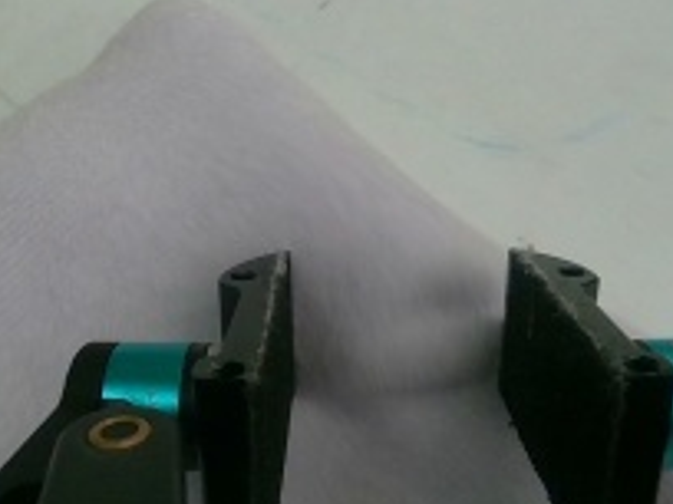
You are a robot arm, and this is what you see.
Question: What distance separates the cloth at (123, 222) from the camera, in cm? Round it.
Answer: roughly 14 cm

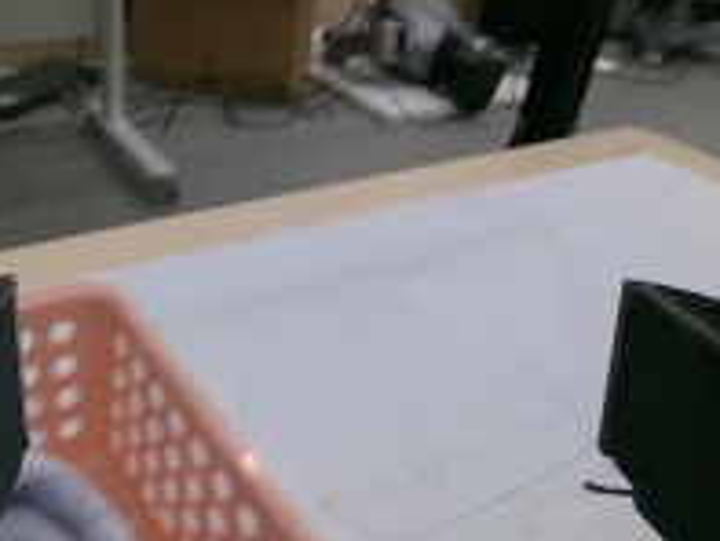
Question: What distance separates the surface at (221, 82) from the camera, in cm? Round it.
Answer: roughly 244 cm

